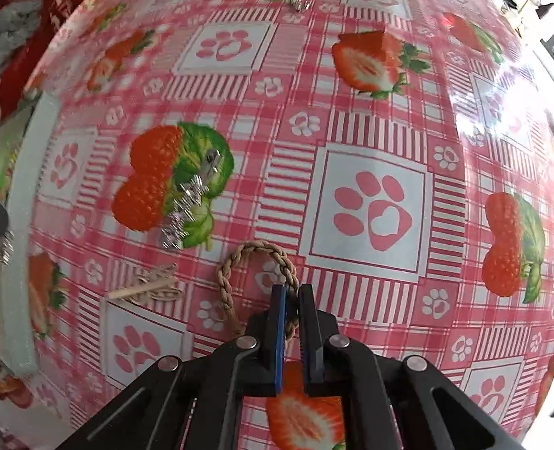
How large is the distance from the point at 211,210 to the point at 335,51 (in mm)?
152

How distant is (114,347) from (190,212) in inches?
4.49

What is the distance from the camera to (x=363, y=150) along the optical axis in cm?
14.3

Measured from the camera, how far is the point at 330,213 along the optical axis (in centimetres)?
13.8

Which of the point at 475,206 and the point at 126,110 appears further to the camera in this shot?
the point at 126,110

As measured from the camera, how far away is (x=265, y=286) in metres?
0.135

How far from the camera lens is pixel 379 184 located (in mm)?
138

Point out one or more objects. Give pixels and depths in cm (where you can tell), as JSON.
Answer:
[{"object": "silver star clip", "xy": [189, 194], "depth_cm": 13.9}, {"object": "tan hair tie", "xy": [149, 284]}, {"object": "braided brown bracelet", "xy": [247, 254]}]

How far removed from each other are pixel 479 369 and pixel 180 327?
0.204m

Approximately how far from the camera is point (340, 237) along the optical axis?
135 millimetres

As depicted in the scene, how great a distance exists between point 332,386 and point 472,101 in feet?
0.743

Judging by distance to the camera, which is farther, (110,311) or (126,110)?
(126,110)

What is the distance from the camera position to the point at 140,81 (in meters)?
0.172

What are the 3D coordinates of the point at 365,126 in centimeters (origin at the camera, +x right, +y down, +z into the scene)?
(5.6, -6.3, 14.5)

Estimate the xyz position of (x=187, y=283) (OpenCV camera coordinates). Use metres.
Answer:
(-0.053, 0.034, 0.139)

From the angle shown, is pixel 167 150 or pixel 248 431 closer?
pixel 248 431

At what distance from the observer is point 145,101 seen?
16.6 cm

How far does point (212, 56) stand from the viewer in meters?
0.168
